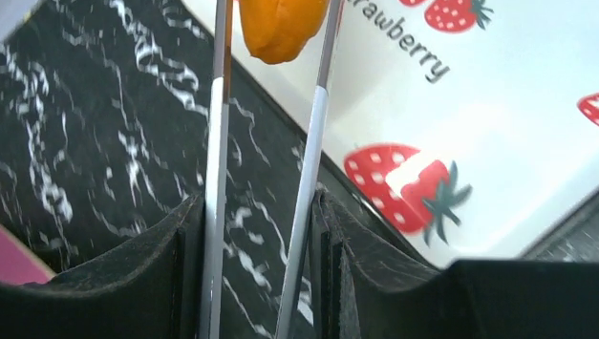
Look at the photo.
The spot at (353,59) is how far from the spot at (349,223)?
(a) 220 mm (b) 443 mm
(a) 220 mm
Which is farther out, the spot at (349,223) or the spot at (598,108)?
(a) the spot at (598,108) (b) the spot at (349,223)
(a) the spot at (598,108)
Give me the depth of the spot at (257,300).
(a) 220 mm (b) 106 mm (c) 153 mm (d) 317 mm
(d) 317 mm
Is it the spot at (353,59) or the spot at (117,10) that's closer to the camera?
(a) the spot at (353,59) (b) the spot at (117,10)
(a) the spot at (353,59)
